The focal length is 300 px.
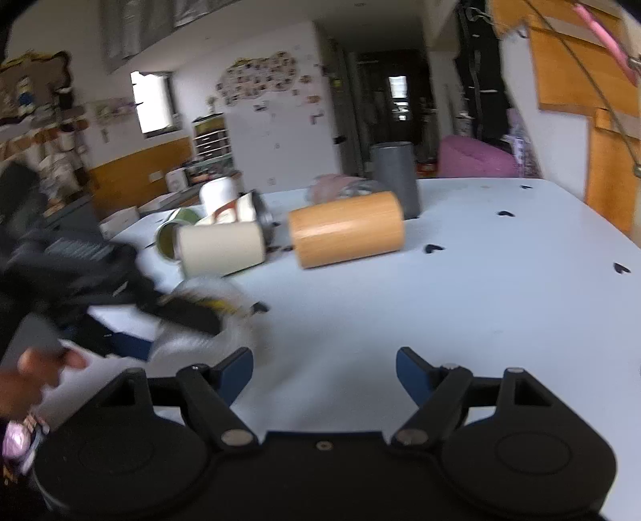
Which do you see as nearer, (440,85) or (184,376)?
(184,376)

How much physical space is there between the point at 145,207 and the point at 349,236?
2.413 meters

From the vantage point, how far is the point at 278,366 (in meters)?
0.220

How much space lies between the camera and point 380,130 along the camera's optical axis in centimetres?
405.1

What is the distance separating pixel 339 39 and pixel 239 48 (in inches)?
50.60

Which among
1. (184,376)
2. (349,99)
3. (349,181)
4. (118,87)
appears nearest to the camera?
(184,376)

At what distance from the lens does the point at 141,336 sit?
280 mm

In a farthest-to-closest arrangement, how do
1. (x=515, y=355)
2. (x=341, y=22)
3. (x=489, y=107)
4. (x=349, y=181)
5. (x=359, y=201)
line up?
(x=341, y=22) > (x=489, y=107) > (x=349, y=181) > (x=359, y=201) > (x=515, y=355)

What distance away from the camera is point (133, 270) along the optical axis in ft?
0.359

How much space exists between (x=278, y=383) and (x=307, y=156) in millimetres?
2912

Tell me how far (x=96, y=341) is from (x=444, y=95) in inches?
111.87

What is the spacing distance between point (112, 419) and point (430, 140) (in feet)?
12.804

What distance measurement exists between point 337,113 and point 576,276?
3.047 metres

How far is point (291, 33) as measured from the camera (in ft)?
6.993

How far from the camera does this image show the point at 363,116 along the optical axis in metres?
3.723

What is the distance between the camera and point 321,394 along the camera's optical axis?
0.628 ft

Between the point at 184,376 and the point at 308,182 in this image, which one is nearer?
the point at 184,376

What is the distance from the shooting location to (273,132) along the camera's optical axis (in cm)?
273.0

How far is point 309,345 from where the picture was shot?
236mm

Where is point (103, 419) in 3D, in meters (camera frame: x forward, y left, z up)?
(0.050, 0.053, -0.034)

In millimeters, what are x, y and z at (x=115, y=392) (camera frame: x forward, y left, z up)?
(66, 62, -34)

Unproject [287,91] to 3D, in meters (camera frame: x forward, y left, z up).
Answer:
(2.473, 0.394, 1.817)

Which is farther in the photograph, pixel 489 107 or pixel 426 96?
pixel 426 96
